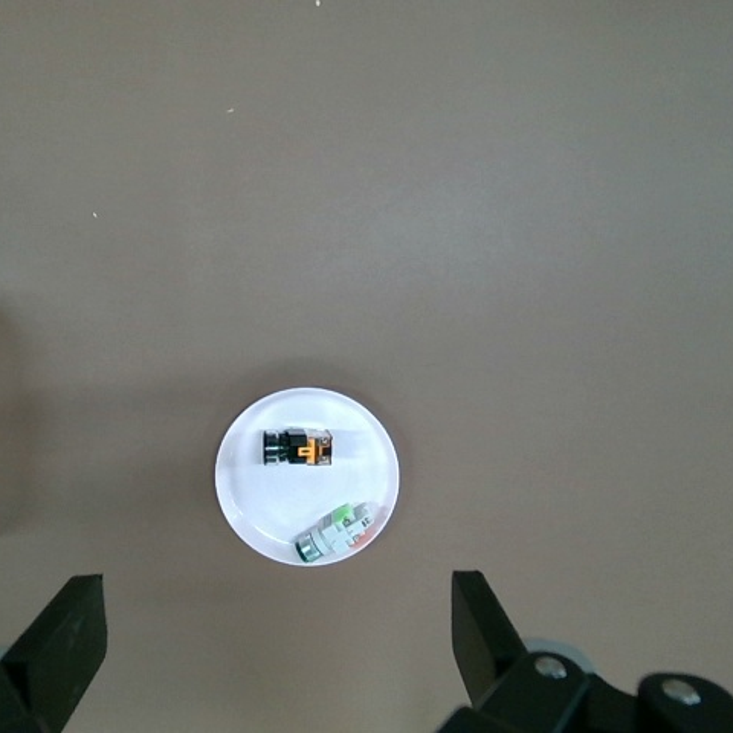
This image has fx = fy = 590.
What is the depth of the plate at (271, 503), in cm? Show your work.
True span ≈ 18.4 cm
Opposite edges: (216, 477), (397, 477)
Span in pixels = 397 - 216 = 181 px
Distance = focal length * true span / span in pixels = 590 * 18.4 / 181 = 60.0 cm
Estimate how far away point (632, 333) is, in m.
0.59
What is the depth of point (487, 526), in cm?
61.3
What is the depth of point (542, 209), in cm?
57.5
